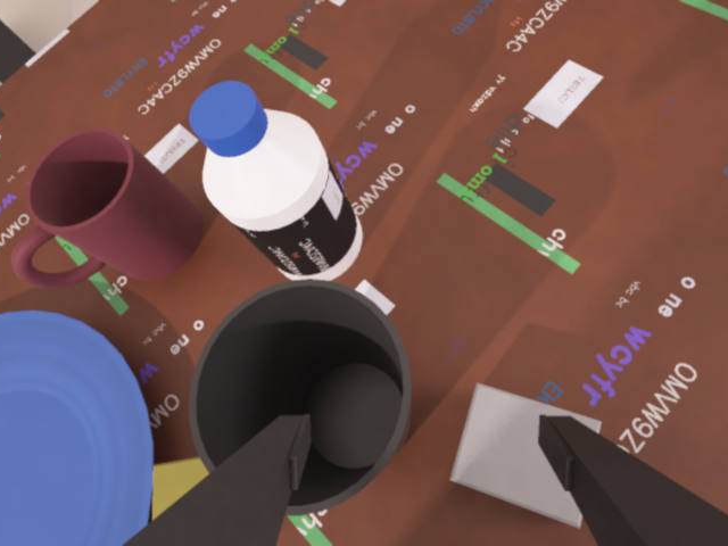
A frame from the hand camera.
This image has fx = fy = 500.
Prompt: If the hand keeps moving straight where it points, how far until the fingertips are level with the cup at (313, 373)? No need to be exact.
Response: Approximately 13 cm.

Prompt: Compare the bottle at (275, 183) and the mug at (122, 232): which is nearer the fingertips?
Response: The bottle.

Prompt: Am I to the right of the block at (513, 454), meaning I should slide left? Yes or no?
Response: No.

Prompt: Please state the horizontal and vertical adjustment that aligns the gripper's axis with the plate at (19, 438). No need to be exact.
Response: Left: 24 cm / down: 9 cm.

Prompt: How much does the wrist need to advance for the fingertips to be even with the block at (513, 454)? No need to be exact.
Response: Approximately 8 cm.

